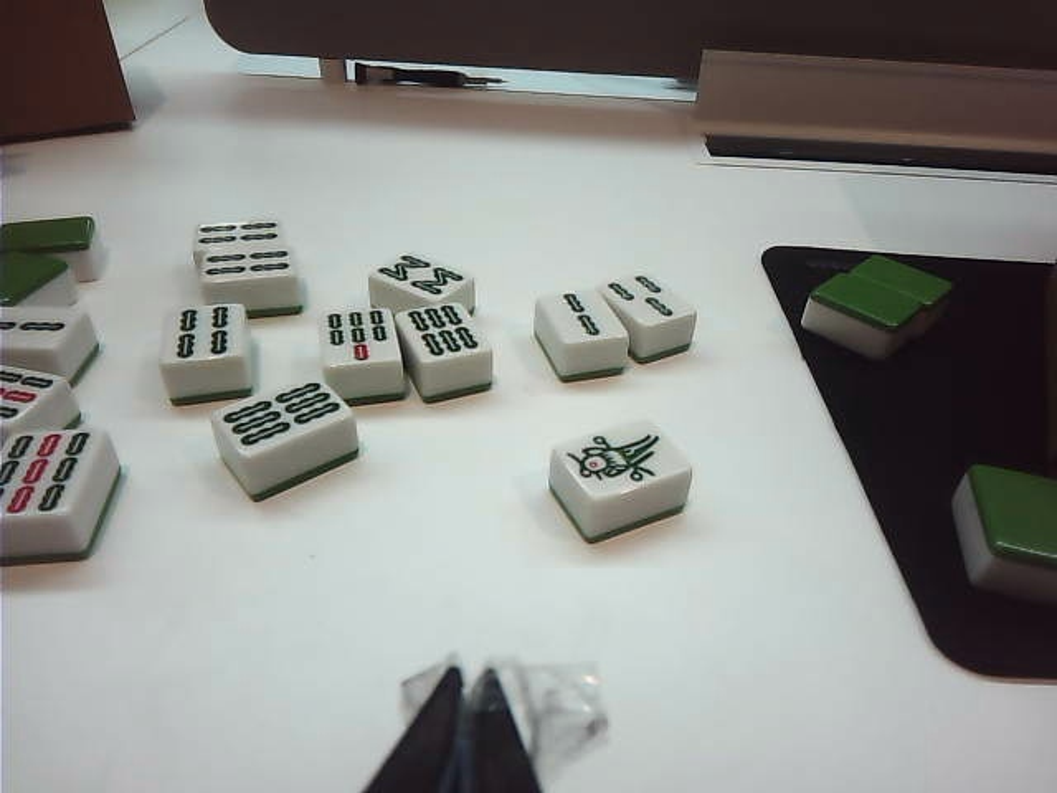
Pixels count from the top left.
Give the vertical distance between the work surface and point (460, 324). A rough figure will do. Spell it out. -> Two centimetres.
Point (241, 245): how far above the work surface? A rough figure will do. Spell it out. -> Two centimetres.
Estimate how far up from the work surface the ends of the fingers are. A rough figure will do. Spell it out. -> Twelve centimetres.
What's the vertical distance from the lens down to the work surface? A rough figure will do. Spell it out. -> Twenty centimetres.
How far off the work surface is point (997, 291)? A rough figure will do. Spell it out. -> Zero centimetres.
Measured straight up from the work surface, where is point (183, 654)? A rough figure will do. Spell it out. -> Zero centimetres.
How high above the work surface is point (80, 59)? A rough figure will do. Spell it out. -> Five centimetres.
